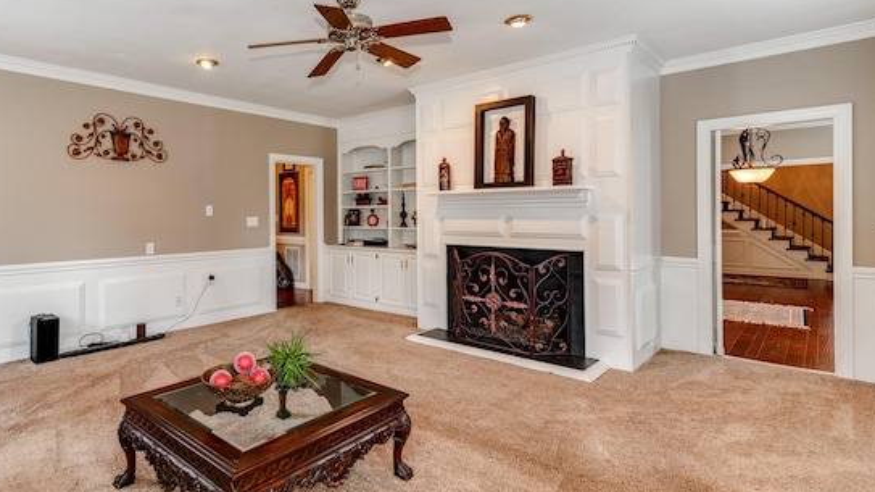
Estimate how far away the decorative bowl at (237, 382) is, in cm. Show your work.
Endpoints: (200, 380), (274, 382)
True size ≈ 31.5 cm
Apparent size = √((274 − 200)² + (382 − 380)²) = 74 px
Focal length ≈ 480 px
Depth = focal length × true size / apparent size = 480 × 31.5 / 74 = 204.3 cm
